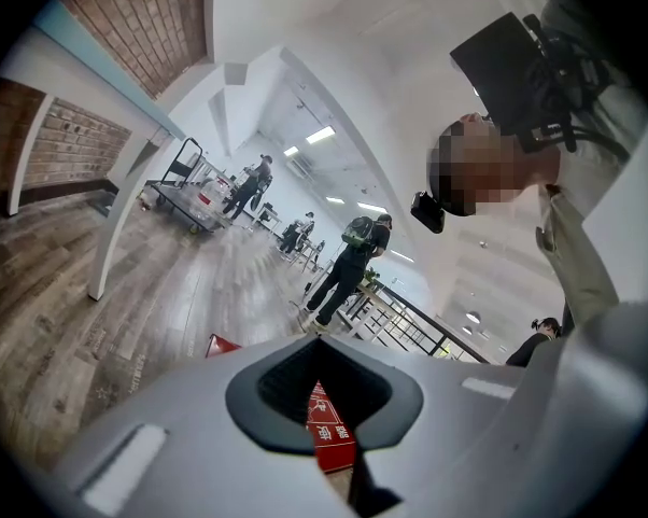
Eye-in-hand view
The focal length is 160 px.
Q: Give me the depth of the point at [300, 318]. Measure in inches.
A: 72.4 inches
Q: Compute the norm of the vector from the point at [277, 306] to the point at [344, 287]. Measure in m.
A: 0.914 meters
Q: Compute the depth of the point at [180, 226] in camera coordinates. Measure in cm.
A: 139.0 centimeters
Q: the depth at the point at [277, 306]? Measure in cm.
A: 168.1 centimeters
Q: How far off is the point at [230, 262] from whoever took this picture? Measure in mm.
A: 1734 millimeters
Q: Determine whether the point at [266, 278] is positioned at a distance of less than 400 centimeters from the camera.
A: yes
